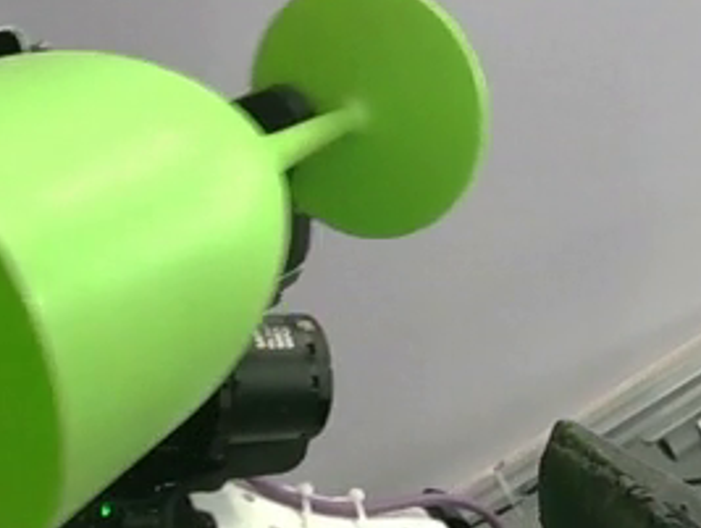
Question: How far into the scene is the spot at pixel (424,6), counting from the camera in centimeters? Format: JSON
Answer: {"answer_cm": 27.5}

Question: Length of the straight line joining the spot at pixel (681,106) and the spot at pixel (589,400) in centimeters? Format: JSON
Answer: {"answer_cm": 26.1}

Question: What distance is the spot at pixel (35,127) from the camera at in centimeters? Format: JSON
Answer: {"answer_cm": 15.5}

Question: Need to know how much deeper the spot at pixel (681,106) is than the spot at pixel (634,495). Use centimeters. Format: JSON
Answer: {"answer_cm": 72.9}

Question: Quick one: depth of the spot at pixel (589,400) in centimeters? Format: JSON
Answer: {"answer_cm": 91.8}

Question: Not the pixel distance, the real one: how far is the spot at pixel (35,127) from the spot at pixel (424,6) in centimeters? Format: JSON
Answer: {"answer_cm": 14.5}

